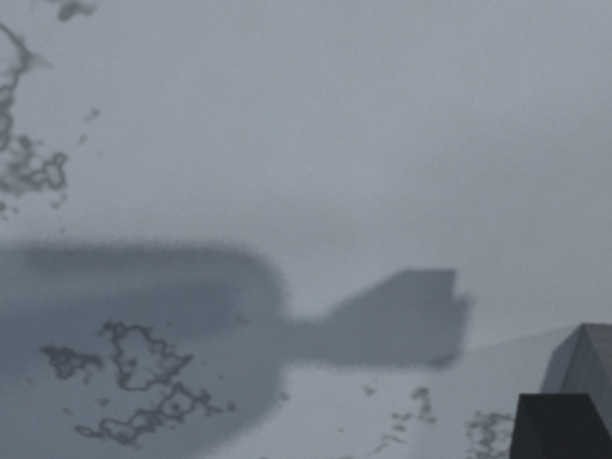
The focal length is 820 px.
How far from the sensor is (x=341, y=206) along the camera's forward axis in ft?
0.476

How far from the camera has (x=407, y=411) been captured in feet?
0.568

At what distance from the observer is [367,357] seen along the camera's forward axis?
16.5 centimetres

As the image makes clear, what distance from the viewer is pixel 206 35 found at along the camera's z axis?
12.7 centimetres

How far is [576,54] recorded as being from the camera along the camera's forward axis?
5.13 inches

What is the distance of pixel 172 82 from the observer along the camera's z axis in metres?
0.131

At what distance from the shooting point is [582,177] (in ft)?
0.468

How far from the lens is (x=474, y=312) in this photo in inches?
6.25

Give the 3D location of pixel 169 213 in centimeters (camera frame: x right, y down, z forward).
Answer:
(-2.4, -0.3, 14.5)

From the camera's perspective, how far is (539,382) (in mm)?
169
